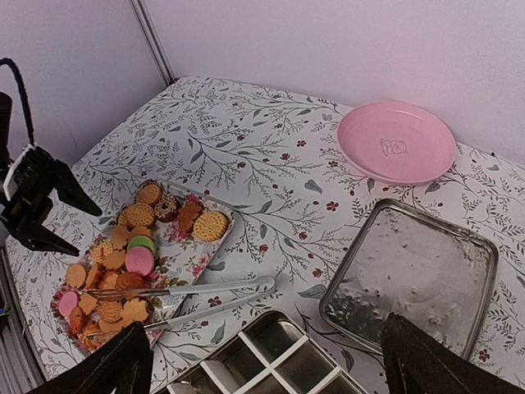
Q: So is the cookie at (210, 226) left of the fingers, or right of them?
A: Left
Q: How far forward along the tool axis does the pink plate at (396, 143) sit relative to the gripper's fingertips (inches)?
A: Around 13.8 inches
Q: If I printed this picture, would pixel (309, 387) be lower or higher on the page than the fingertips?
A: Lower
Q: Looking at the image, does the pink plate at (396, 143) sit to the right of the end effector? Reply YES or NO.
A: YES
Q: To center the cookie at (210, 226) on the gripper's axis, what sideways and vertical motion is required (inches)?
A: Left: 2.9 inches, down: 4.4 inches
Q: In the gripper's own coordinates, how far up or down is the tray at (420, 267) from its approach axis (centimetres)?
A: Down: 11.4 centimetres
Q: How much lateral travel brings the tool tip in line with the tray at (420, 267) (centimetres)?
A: Right: 18.6 centimetres
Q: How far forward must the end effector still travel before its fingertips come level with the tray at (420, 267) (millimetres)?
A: Around 163 millimetres
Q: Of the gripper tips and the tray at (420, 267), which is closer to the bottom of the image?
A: The gripper tips
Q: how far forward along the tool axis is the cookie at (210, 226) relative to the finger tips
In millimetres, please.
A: Around 263 millimetres
